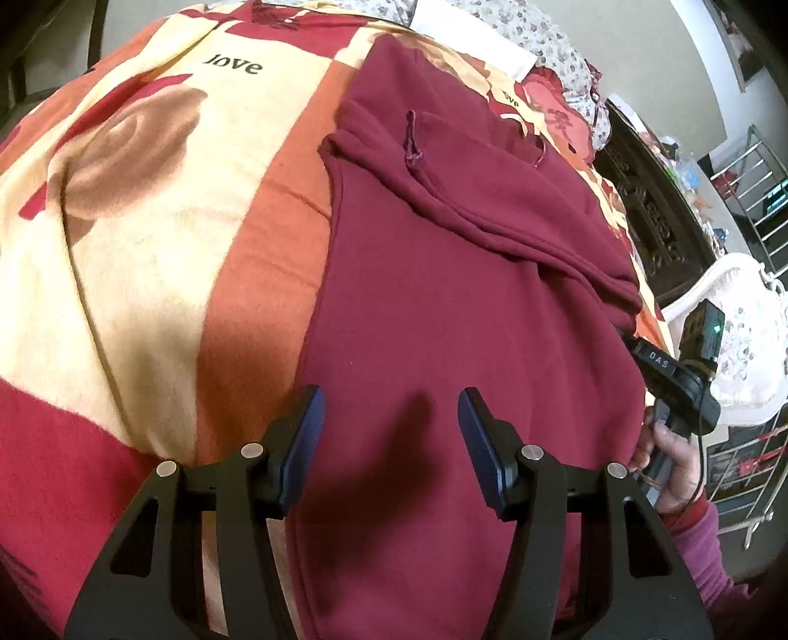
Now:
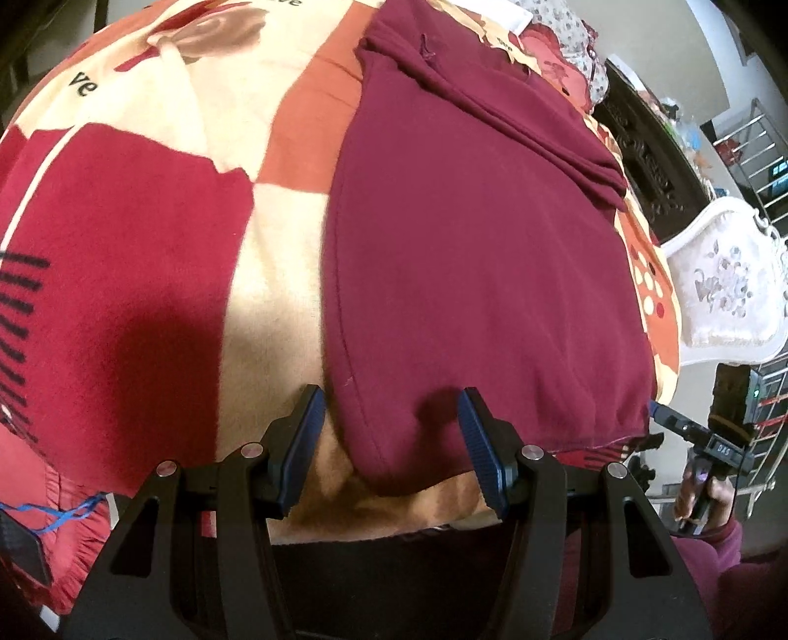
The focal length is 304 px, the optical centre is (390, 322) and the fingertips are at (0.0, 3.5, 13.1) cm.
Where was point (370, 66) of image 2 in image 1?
[339, 191]
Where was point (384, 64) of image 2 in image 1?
[359, 178]
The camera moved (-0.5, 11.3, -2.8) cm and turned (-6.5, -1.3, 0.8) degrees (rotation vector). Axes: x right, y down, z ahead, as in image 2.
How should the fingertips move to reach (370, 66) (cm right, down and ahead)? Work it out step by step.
Same point in image 1: (339, 191)
Lens distortion: too large to triangulate
Depth by eye: about 18.3 cm
Right of the camera: about -1.6 cm
Down from the camera: about -20.9 cm
Offset = (right, down, depth) - fingertips = (-1.6, -20.9, 18.3) - (0.0, 3.5, 13.1) = (-1.6, -24.4, 5.2) cm
Is that point where the fingertips would close? no
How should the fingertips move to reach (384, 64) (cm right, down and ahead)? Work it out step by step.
Same point in image 1: (359, 178)
Lens distortion: too large to triangulate
Depth by eye: about 18.9 cm
Right of the camera: about -0.5 cm
Down from the camera: about -21.9 cm
Offset = (right, down, depth) - fingertips = (-0.5, -21.9, 18.9) - (0.0, 3.5, 13.1) = (-0.5, -25.4, 5.8) cm
Is that point where the fingertips would close? no
